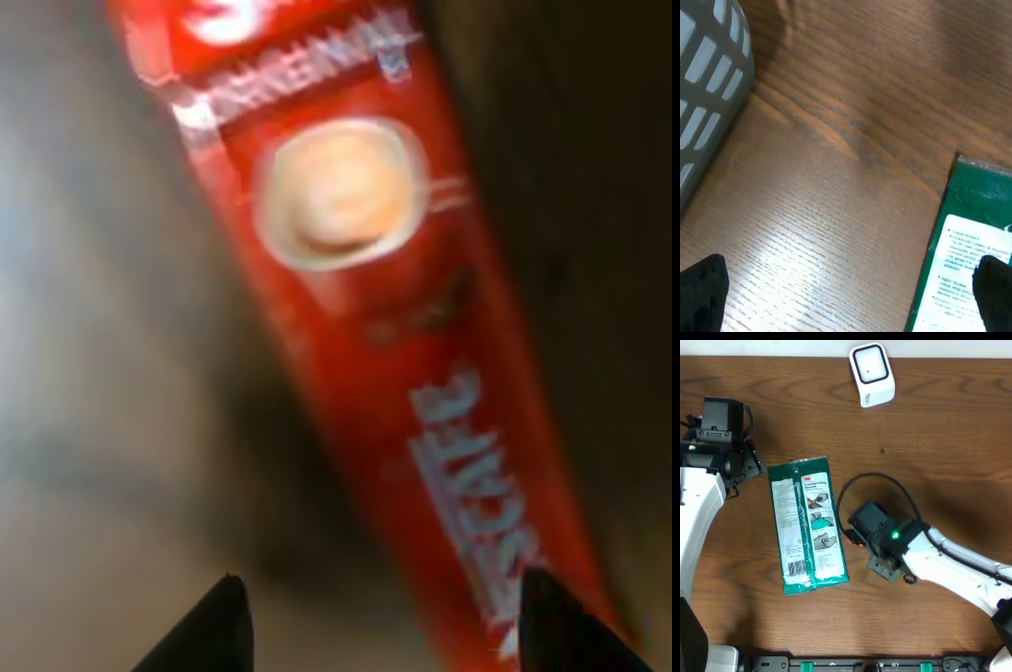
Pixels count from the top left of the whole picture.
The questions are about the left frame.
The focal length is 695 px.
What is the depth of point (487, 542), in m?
0.10
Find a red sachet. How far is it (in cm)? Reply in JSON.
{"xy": [378, 321], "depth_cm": 8.7}
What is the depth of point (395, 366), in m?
0.09
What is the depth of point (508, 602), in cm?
10.4
